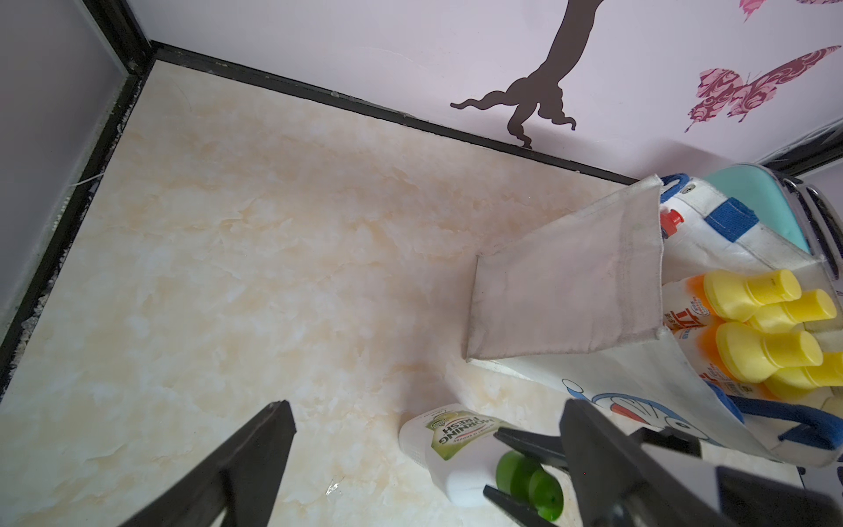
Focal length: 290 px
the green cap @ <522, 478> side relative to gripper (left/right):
right
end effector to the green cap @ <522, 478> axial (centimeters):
4.7
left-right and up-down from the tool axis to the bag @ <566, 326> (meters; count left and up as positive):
-0.127, -0.086
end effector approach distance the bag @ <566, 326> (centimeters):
14.5
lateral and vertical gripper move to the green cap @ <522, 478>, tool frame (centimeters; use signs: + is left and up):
-6.4, -12.1
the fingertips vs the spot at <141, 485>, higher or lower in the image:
higher
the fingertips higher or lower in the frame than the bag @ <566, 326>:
lower
